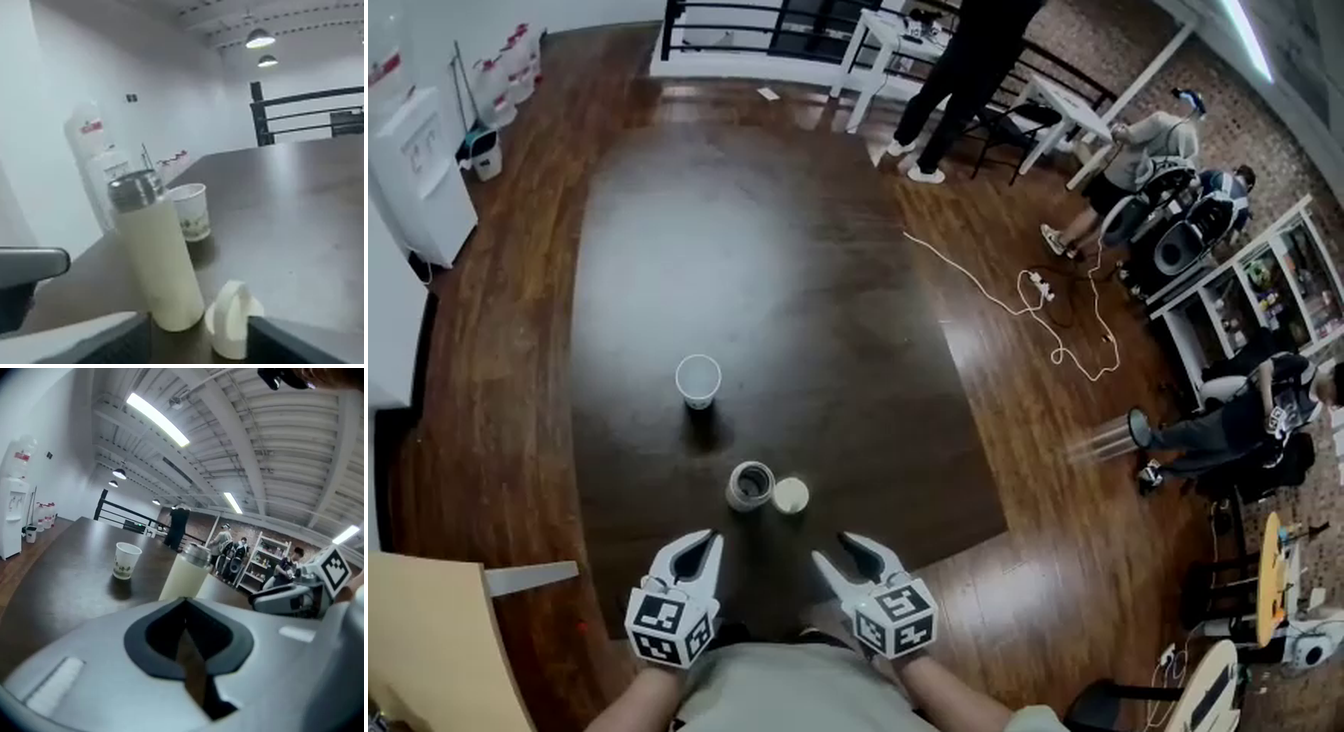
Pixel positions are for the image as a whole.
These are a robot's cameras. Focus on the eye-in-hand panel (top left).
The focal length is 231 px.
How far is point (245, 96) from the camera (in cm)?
530.3
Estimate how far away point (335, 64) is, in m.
4.496
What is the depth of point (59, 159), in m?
1.379
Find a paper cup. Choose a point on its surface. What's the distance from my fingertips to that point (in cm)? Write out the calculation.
Where the fingertips would meet: pixel (184, 309), depth ≈ 10.7 cm
Paper cup: pixel (190, 208), depth ≈ 37.3 cm
Forward = object depth − fingertip depth = 37.3 − 10.7 = 26.6 cm
Right of the fingertips ≈ -0.6 cm
Down from the fingertips ≈ -4.0 cm
Total distance = √(forward² + right² + down²) = √(26.6² + (-0.6)² + (-4.0)²) = 26.9 cm
